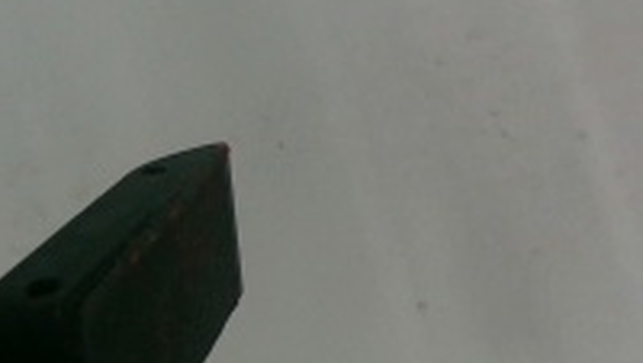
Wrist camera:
Give me the range from the camera to the surface at x=62, y=207. Report lengths in meters.
Answer: about 0.211 m
how far between the surface at x=294, y=255 and the surface at x=406, y=229
Report lengths in meters.
Answer: about 0.032 m
Estimate the camera's range to the surface at x=580, y=162. Report lengths in meters.
Answer: about 0.182 m
What distance separates the surface at x=355, y=265 from the camera? Report lengths in meters.
Answer: about 0.198 m
what is distance of the surface at x=294, y=255 to the camera
Report lengths in meters.
Answer: about 0.201 m
Depth of the surface at x=425, y=284 from the viewer? Report lengths in meters.
Answer: about 0.195 m
Need depth of the surface at x=561, y=168 from the camera. Report lengths in meters.
Answer: about 0.183 m
